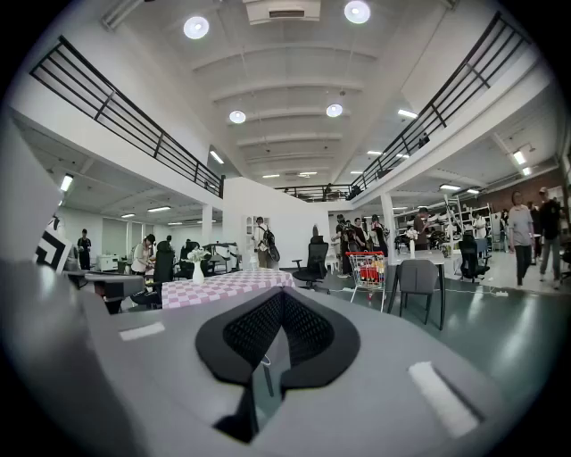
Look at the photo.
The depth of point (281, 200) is 15.3 ft.
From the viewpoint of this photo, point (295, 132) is 17.4 ft away.
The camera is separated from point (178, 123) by 8.7 ft.
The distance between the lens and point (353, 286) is 8.3 ft.
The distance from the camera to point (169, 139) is 7.9 ft.
